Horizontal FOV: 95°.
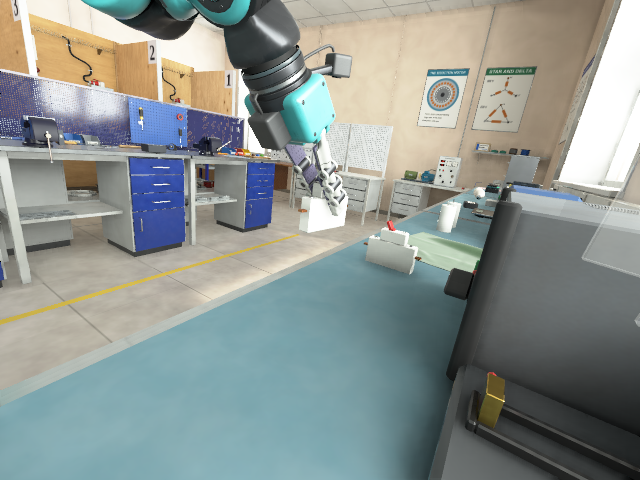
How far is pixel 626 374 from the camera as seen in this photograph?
0.632ft

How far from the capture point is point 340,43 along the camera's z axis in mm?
5384

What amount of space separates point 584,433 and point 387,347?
0.492ft

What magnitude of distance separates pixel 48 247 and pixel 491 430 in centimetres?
323.4

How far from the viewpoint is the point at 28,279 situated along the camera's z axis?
1.88 m

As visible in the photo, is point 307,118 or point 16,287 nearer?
point 307,118

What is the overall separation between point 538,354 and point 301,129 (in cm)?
27.7

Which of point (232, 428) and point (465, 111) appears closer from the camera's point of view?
point (232, 428)

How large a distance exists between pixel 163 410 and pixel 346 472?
0.422 ft

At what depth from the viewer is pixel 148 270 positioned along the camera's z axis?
2.25 m

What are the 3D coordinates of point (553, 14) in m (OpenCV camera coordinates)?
(3.045, -2.940, 3.806)

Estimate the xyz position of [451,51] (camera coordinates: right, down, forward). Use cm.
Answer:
(202.0, -289.6, 448.4)

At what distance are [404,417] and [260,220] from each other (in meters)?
3.47

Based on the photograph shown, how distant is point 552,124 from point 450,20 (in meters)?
2.16

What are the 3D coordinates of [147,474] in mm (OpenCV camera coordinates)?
(-96, 131, 163)

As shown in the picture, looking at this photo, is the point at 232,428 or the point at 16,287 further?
the point at 16,287

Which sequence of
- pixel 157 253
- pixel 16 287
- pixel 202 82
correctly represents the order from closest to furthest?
pixel 16 287, pixel 157 253, pixel 202 82

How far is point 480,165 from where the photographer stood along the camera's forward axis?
456.6 cm

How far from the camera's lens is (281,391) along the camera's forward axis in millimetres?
229

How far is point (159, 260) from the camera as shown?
2449 millimetres

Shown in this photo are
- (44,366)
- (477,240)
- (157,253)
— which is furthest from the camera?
(157,253)

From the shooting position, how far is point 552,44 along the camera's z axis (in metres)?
3.87

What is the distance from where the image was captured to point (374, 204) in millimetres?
4755
